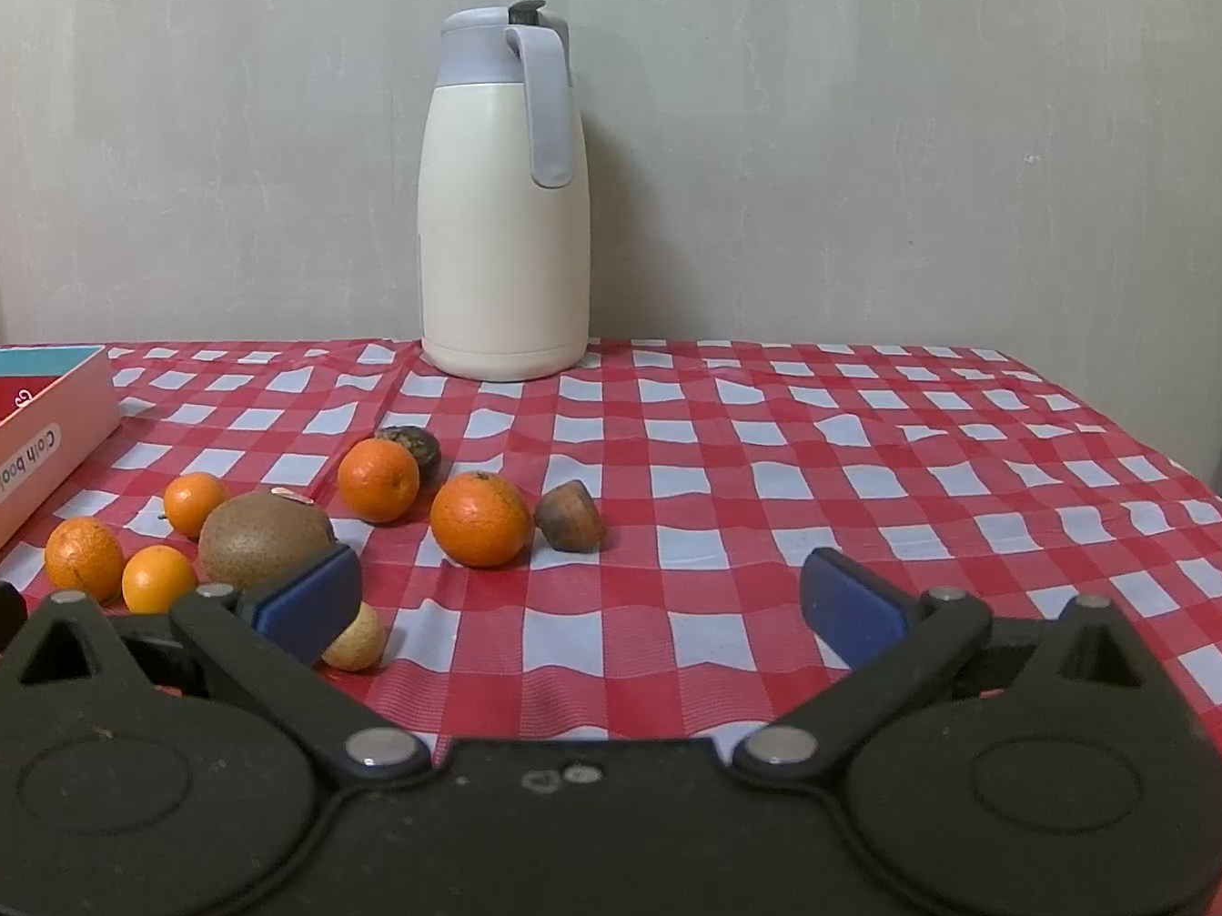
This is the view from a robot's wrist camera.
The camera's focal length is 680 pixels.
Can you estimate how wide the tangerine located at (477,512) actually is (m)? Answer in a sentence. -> I'd put it at 0.040 m.
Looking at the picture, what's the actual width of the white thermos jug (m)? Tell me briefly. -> About 0.118 m, judging by the image.
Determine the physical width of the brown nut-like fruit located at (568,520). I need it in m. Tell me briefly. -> Just about 0.026 m.
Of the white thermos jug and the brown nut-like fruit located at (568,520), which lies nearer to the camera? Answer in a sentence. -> The nearer one is the brown nut-like fruit.
